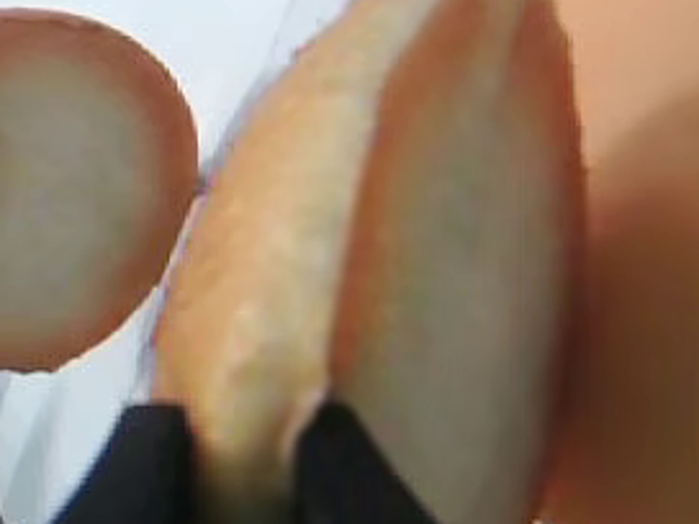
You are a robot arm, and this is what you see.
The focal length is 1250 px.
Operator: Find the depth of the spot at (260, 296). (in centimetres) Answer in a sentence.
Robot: The spot at (260, 296) sits 10.9 cm from the camera.
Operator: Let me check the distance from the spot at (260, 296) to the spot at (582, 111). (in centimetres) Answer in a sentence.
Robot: A straight line from the spot at (260, 296) to the spot at (582, 111) would be 10.0 cm long.
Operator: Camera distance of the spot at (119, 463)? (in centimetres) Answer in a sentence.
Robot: The spot at (119, 463) appears at a camera distance of 10.2 cm.
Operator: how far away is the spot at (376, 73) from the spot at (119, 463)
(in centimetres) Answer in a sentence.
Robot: Going straight from the spot at (119, 463) to the spot at (376, 73) covers 4.5 cm.
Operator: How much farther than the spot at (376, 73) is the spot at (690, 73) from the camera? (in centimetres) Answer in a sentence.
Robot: Taking the spot at (376, 73) as the reference, the spot at (690, 73) is farther away by 6.4 cm.
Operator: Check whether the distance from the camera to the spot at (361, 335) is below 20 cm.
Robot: Yes
